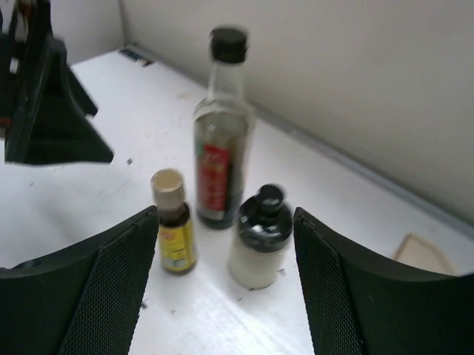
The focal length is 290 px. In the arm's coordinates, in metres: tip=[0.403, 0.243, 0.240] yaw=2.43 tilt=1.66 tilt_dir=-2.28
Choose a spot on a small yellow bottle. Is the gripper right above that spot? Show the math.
Small yellow bottle: at (175, 232)
Where the gripper would land: (213, 341)
Offset right in the picture ≈ -0.044 m
Offset up in the picture ≈ 0.070 m
Picture right, in the arm's axes = (cos(yaw), sin(yaw)) = (cos(2.43), sin(2.43)) = (-0.757, 0.653)
Picture up, in the arm's axes = (-sin(yaw), cos(yaw)) = (-0.653, -0.757)
Move = offset right × picture right + offset up × picture up = -0.044 × (-0.757, 0.653) + 0.070 × (-0.653, -0.757) = (-0.012, -0.082) m
Goal = tip + move = (0.403, 0.243) + (-0.012, -0.082) = (0.391, 0.161) m
Distance to move = √((-0.012)² + (-0.082)²) = 0.083 m
Lined up (within 0.02 m)? 0.083 ≥ 0.02, so no
